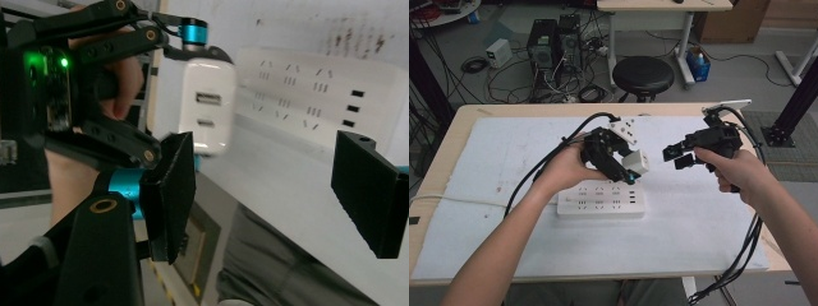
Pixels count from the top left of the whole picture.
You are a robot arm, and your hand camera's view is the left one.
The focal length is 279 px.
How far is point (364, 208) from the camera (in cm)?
8.7
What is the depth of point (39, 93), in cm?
15.6
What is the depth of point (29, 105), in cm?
15.1
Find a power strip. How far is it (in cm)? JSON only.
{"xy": [324, 96], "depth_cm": 28.1}
